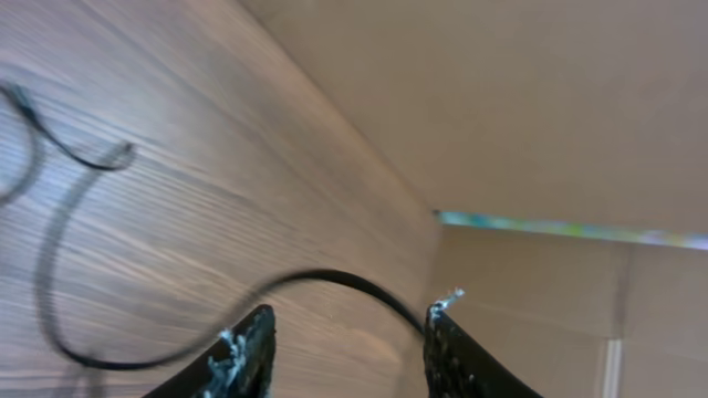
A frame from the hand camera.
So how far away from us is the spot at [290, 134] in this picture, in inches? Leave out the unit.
24.9
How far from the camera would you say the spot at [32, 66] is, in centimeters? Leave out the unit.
37.2
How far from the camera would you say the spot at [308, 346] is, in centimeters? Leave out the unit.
68.4
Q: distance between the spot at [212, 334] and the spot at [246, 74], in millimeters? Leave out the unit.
401
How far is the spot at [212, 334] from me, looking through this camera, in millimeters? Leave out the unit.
535
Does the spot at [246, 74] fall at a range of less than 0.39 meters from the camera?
No
